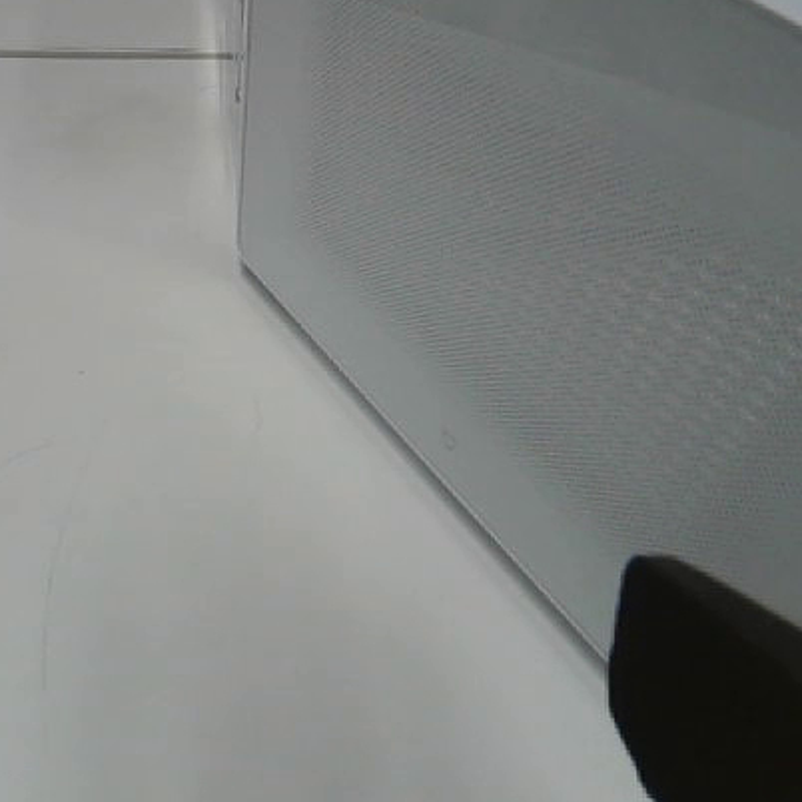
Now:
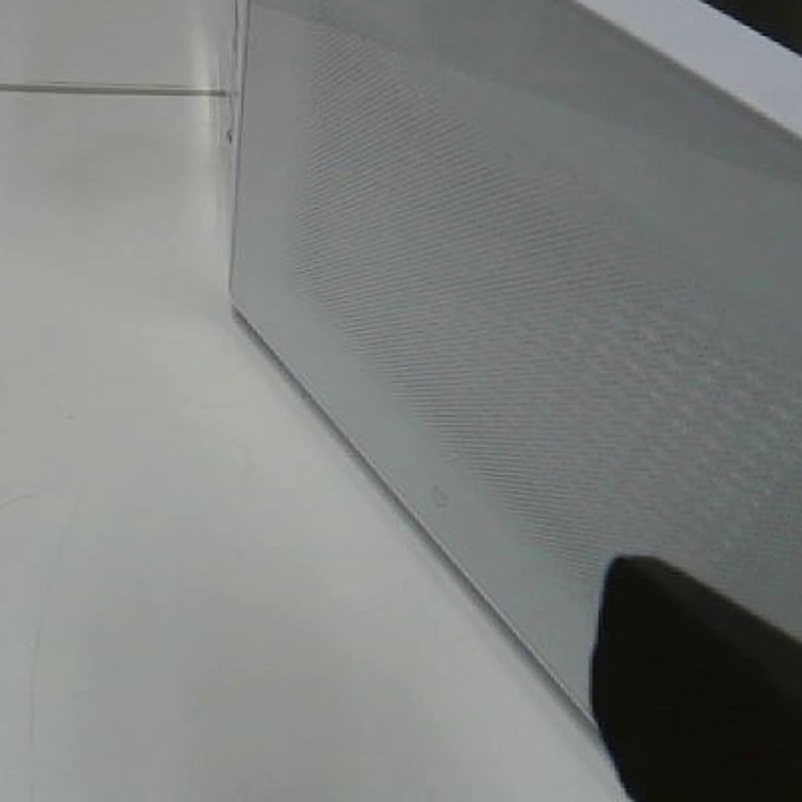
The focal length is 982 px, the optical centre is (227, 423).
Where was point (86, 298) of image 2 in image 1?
[95, 257]
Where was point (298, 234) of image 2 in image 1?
[304, 182]
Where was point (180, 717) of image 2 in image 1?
[191, 658]
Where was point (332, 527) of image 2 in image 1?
[341, 476]
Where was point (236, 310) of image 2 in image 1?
[244, 265]
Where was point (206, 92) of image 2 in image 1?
[213, 55]
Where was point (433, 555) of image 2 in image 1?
[443, 502]
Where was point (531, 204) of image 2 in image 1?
[536, 129]
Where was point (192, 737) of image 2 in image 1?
[203, 677]
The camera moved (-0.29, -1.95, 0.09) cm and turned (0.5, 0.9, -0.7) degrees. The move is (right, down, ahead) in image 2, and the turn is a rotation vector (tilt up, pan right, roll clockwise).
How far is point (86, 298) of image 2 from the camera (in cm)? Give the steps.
Match in image 1: (95, 257)
Lens distortion: small
Without the rotation = (95, 257) rotated by (-0.5, -0.9, 0.7) degrees = (81, 264)
Shift in y = 264 − 298 = -34 px
Pixels from centre = 264 − 423 = -159 px
Depth = (focal length × move down − pixels from centre × move ahead) / shift = (982 × (-1.95) − (-159) × 0.09) / (-34) = (-1914.9 − (-14.31)) / (-34) = -1900.59 / (-34) = 55.9 cm
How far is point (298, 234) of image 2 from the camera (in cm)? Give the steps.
Match in image 1: (304, 182)
Lens distortion: small
Without the rotation = (304, 182) rotated by (-0.5, -0.9, 0.7) degrees = (291, 192)
Shift in y = 192 − 234 = -42 px
Pixels from centre = 192 − 423 = -231 px
Depth = (focal length × move down − pixels from centre × move ahead) / shift = (982 × (-1.95) − (-231) × 0.09) / (-42) = (-1914.9 − (-20.79)) / (-42) = -1894.11 / (-42) = 45.1 cm
